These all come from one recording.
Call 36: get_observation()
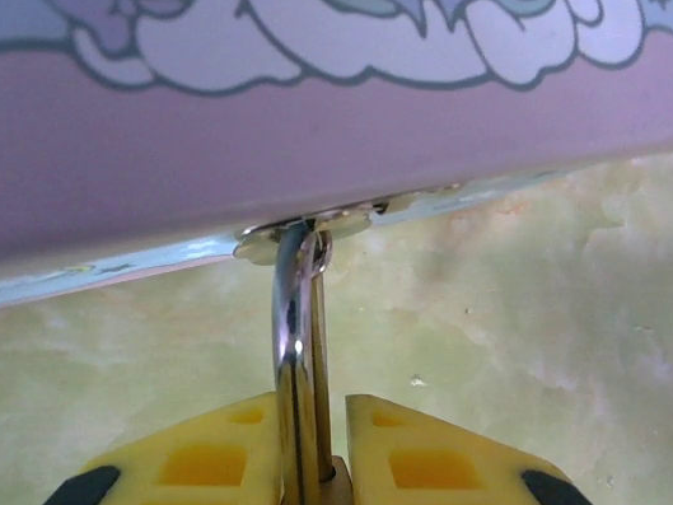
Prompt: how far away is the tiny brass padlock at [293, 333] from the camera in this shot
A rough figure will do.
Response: 3 inches

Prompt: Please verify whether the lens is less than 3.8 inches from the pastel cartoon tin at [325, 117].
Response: Yep

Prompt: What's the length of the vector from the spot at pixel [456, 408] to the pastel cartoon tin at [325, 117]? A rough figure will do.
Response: 4 inches

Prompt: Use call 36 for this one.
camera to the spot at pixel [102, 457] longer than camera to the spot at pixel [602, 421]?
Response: Nope

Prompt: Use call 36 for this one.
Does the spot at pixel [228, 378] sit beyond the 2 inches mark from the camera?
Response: Yep

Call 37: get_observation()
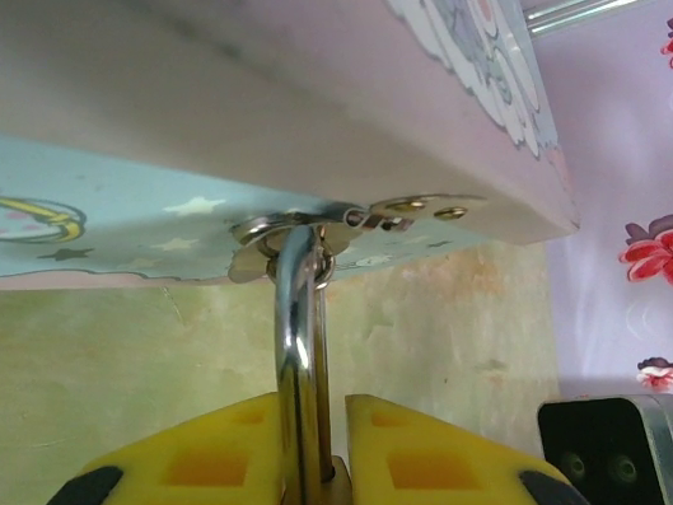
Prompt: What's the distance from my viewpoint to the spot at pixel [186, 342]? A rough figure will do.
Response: 5 inches

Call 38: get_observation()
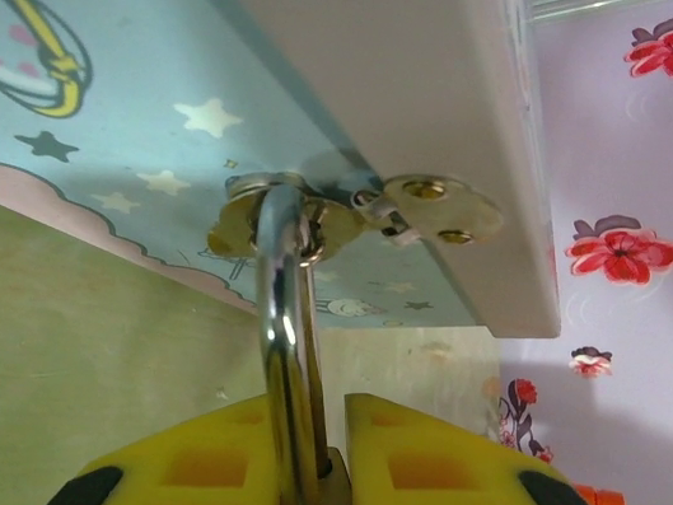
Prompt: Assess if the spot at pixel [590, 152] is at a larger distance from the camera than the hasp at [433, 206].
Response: Yep

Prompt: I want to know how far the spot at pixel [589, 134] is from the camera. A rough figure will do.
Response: 27 inches

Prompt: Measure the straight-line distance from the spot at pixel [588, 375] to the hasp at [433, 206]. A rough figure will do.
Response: 25 inches

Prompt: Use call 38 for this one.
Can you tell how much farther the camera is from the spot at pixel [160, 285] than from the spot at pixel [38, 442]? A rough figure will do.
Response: 1 inch

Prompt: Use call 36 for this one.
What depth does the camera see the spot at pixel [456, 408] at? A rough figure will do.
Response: 6 inches

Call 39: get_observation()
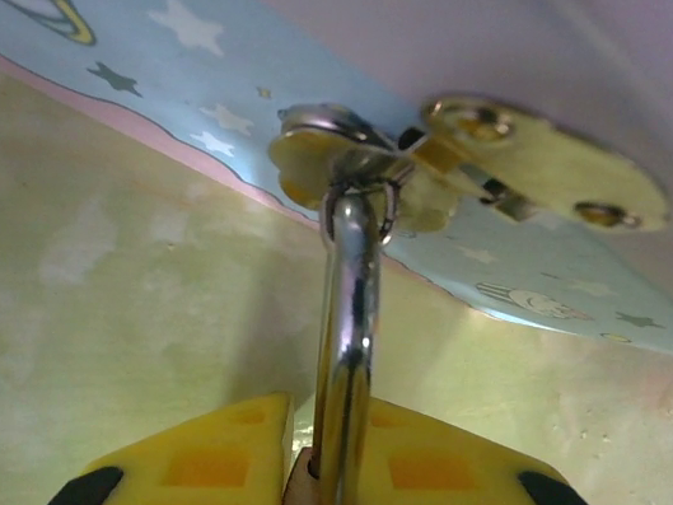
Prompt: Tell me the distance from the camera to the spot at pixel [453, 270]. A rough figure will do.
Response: 4 inches

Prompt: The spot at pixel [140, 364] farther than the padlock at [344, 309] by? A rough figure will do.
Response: 1 inch

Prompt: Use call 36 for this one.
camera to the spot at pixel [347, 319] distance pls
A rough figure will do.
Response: 5 inches

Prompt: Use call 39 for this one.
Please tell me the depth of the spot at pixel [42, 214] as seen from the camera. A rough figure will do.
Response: 3 inches

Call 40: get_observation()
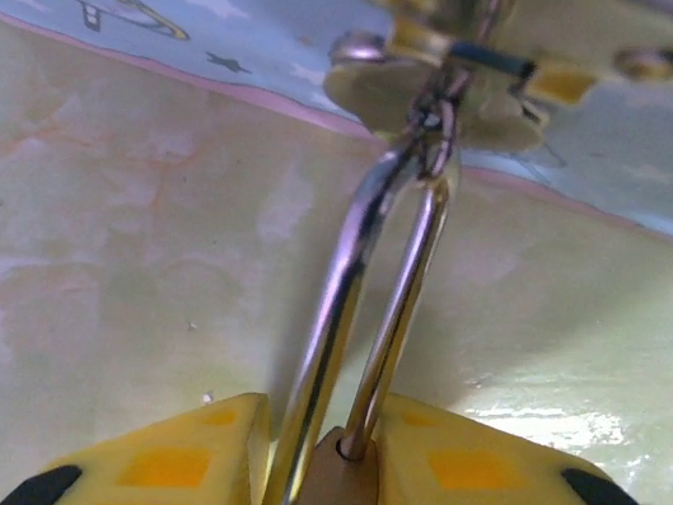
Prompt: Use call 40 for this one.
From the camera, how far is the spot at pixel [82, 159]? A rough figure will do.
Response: 4 inches

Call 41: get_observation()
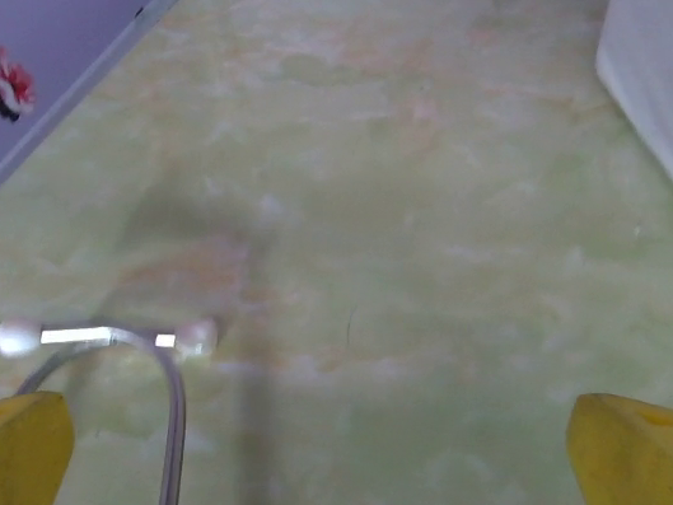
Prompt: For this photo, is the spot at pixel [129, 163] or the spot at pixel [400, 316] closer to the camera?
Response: The spot at pixel [400, 316]

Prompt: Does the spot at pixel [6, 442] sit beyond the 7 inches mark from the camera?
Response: Nope

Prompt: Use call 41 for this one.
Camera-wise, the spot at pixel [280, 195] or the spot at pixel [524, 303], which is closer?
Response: The spot at pixel [524, 303]

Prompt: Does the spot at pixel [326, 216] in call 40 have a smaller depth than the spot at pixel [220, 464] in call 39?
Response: Nope

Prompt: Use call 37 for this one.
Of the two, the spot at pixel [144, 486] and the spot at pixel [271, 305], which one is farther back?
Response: The spot at pixel [271, 305]

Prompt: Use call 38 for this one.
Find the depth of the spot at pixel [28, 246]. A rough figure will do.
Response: 3 inches

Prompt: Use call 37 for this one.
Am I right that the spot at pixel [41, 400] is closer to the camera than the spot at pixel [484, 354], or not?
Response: Yep

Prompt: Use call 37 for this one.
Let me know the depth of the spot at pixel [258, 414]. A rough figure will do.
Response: 3 inches

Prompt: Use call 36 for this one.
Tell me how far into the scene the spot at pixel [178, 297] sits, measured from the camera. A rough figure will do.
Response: 4 inches

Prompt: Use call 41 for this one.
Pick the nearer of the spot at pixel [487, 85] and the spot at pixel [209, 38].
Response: The spot at pixel [487, 85]

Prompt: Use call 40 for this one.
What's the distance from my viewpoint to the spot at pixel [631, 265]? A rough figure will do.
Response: 4 inches

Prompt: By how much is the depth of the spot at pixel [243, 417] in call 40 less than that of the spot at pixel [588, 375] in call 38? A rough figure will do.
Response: 21 inches

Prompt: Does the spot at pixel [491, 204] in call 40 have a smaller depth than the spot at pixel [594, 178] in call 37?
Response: Yep

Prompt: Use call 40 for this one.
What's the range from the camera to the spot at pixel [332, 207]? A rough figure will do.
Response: 4 inches

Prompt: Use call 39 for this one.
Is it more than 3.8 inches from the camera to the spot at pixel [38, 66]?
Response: Nope

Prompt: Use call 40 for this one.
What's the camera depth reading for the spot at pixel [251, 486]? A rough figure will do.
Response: 3 inches

